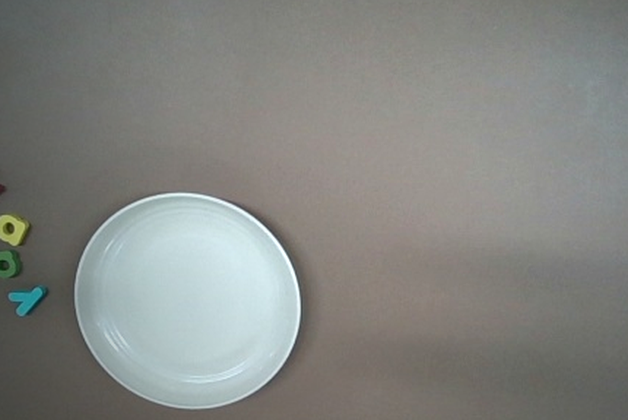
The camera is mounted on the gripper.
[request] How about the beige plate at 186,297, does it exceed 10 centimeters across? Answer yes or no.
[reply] Yes
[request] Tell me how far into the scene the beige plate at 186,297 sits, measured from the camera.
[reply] 51.5 centimeters
